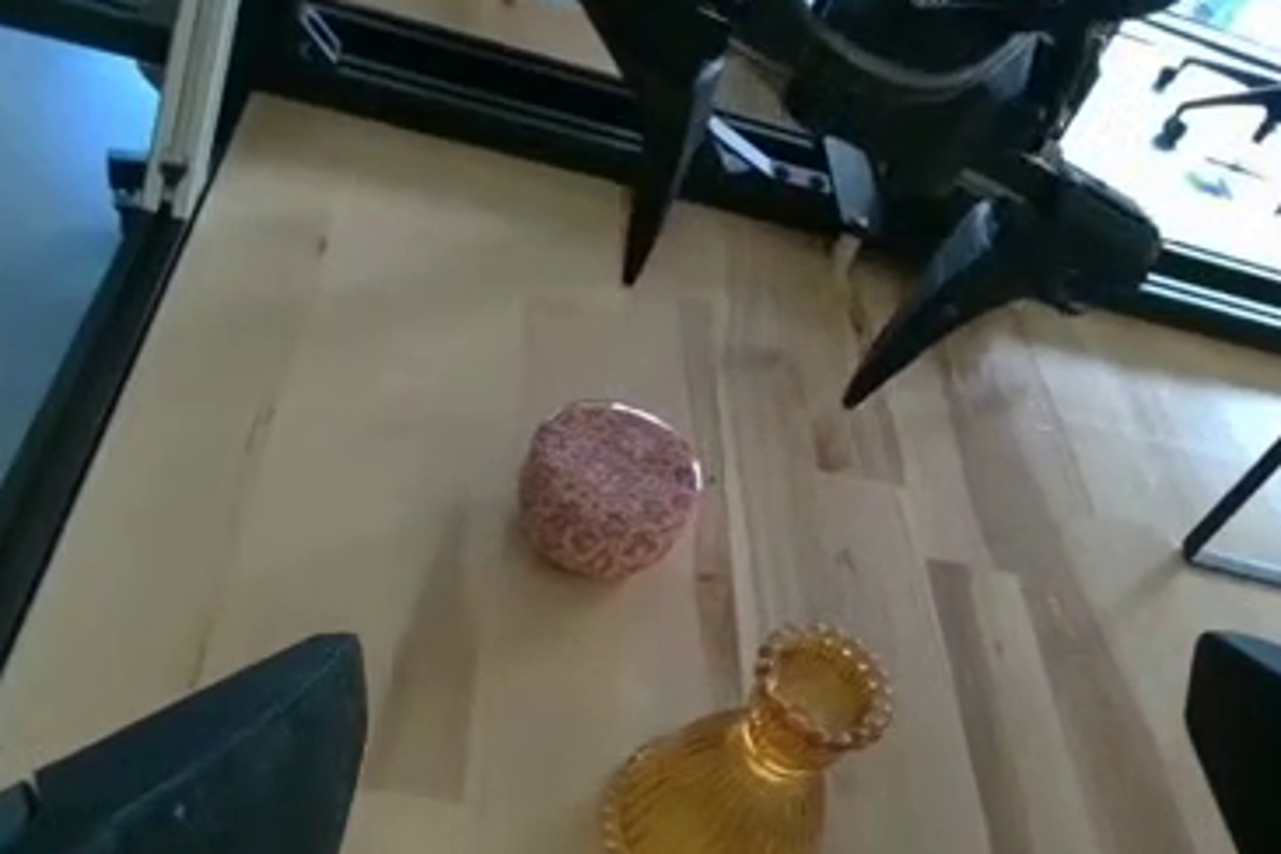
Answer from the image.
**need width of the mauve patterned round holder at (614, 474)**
5.9 cm.

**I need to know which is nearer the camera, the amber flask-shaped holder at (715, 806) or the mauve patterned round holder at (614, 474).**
The amber flask-shaped holder.

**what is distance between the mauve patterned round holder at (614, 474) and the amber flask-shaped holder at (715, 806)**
12.4 cm.

